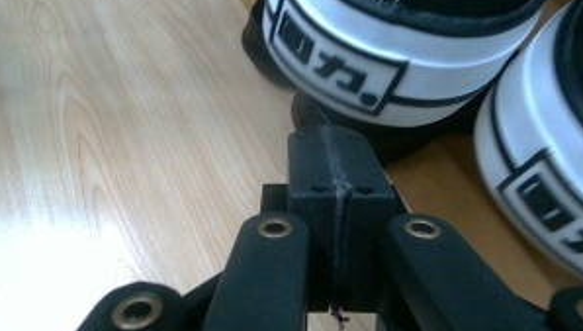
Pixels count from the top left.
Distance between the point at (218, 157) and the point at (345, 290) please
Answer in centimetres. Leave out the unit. 25.5
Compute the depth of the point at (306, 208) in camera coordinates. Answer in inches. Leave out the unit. 3.3
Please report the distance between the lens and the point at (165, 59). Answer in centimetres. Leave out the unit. 37.0
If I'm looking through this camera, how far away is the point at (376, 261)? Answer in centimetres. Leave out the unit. 8.3
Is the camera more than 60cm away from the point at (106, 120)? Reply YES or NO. NO
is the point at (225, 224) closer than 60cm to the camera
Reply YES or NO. YES
